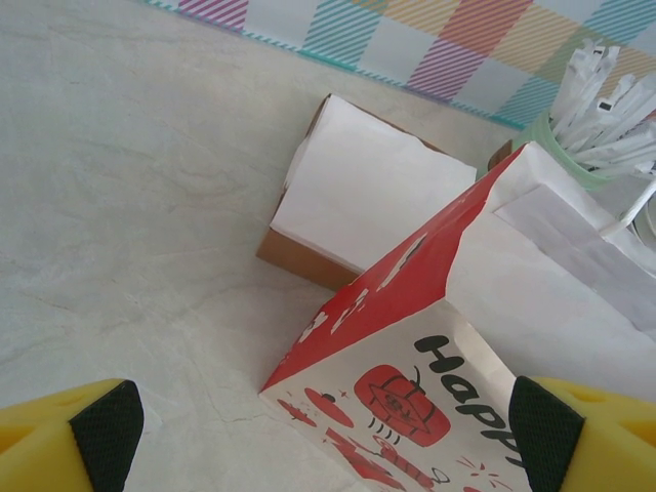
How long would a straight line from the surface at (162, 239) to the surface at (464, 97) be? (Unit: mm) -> 536 mm.
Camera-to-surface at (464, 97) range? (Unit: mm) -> 663 mm.
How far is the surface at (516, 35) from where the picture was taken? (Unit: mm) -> 566 mm.
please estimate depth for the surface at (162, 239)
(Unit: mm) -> 380 mm.
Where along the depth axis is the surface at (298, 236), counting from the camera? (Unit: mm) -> 361 mm.
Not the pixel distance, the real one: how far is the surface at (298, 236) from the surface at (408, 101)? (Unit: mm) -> 360 mm.
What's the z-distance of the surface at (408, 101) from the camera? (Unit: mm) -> 609 mm.
